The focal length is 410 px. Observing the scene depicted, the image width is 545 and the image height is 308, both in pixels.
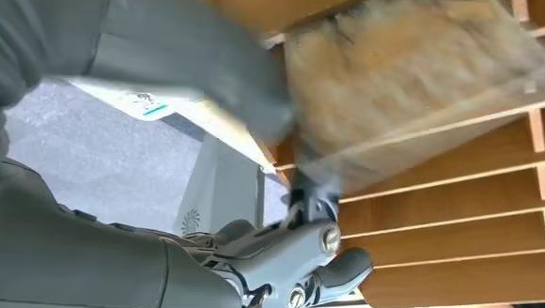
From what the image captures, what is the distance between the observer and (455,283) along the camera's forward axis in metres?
0.20

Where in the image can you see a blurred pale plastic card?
[413,60]

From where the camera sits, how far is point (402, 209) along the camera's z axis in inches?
7.29

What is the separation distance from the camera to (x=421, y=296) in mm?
207

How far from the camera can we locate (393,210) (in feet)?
0.62

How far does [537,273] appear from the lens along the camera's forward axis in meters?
0.18

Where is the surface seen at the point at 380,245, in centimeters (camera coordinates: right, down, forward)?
(5.6, 4.7, 20.6)

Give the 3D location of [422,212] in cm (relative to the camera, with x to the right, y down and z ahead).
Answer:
(6.7, 2.6, 17.9)

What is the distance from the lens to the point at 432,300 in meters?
0.20

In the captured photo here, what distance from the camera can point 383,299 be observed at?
217 mm

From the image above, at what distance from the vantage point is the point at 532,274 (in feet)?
0.60
